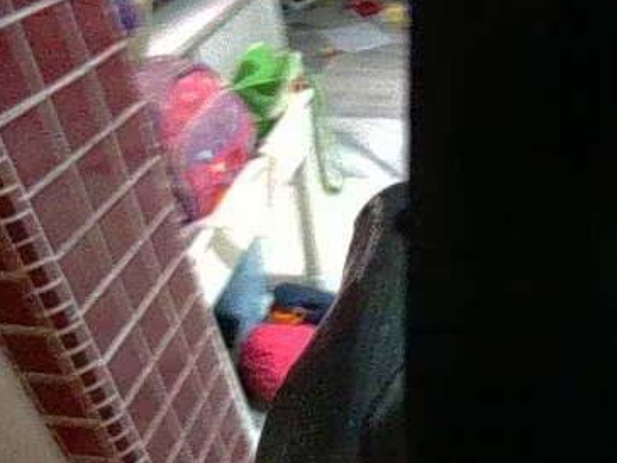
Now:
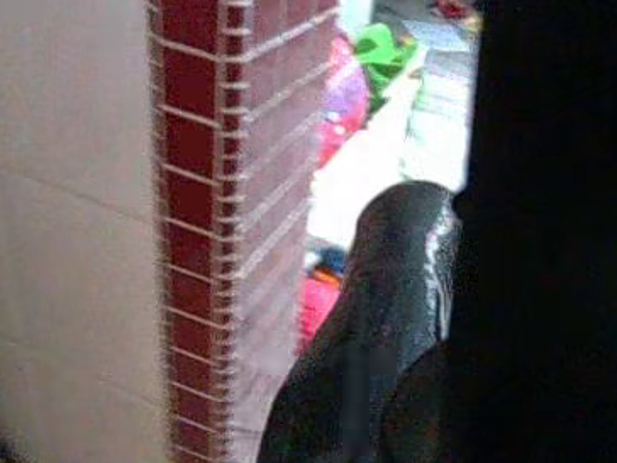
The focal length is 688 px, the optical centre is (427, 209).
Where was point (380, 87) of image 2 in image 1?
[266, 108]
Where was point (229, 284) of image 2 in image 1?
[92, 375]
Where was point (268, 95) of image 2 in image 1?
[53, 163]
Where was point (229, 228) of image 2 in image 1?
[62, 317]
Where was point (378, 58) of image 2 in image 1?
[259, 78]
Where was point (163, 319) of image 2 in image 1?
[48, 430]
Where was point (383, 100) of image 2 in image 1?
[273, 121]
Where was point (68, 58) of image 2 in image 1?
out of view
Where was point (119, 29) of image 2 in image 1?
out of view
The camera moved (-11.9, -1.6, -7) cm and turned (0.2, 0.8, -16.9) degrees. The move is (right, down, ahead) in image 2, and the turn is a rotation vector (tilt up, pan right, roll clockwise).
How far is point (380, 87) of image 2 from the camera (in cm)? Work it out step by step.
In image 1: (266, 108)
Lens distortion: small
With the camera's turn undone = (266, 108) rotated by (-0.2, -0.8, 16.9) degrees = (292, 66)
Disparity in x = 292 − 380 = -88 px
Pixels from centre = 292 − 427 = -135 px
Depth = (focal length × move right − pixels from centre × move ahead) ÷ disparity = (688 × (-11.9) − (-135) × (-7)) ÷ (-88) = (-8187.2 − 945) ÷ (-88) = -9132.2 ÷ (-88) = 103.8 cm
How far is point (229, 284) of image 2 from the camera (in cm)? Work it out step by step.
In image 1: (92, 375)
Lens distortion: small
With the camera's turn undone = (92, 375) rotated by (-0.2, -0.8, 16.9) degrees = (45, 272)
Disparity in x = 45 − 229 = -184 px
Pixels from centre = 45 − 427 = -382 px
Depth = (focal length × move right − pixels from centre × move ahead) ÷ disparity = (688 × (-11.9) − (-382) × (-7)) ÷ (-184) = (-8187.2 − 2674) ÷ (-184) = -10861.2 ÷ (-184) = 59.0 cm
